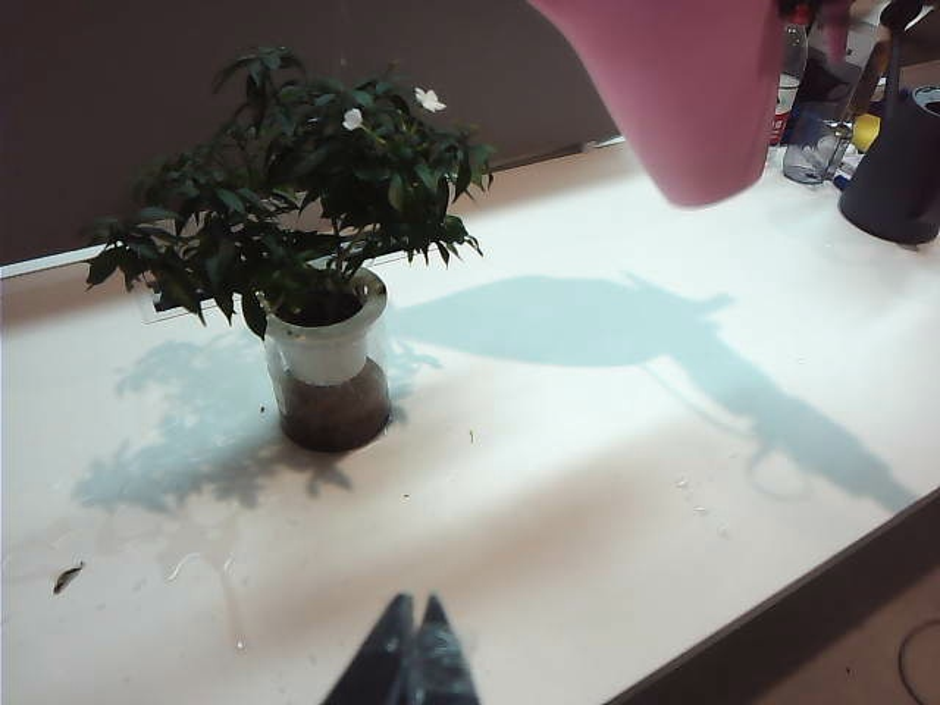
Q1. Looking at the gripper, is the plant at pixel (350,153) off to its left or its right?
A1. left

